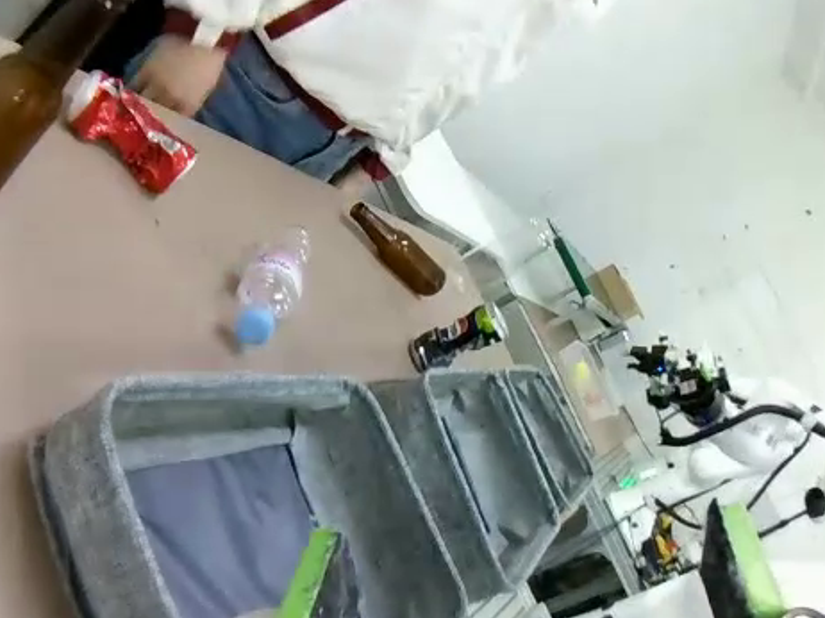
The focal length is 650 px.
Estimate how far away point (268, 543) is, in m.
0.458
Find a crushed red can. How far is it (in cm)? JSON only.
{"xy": [108, 113], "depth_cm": 47.3}
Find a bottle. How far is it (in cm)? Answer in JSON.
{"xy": [13, 106], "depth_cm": 27.8}
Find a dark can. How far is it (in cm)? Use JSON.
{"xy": [477, 329], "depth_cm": 84.3}
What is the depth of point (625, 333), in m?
2.828
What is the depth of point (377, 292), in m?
0.881
